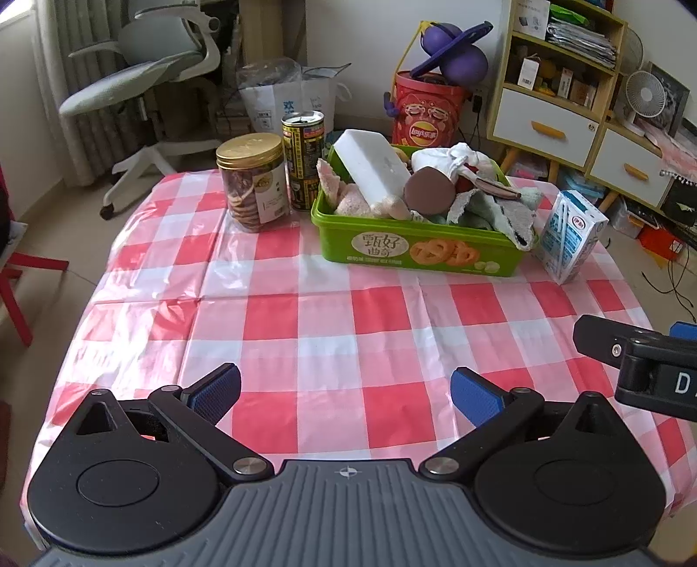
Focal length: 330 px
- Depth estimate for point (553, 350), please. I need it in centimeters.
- 29.0 centimeters
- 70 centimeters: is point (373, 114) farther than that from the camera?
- yes
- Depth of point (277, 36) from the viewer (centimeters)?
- 105.8 centimeters
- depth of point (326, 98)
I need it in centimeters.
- 102.9 centimeters
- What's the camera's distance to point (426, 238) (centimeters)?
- 32.5 centimeters
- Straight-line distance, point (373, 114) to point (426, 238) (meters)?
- 1.185 meters
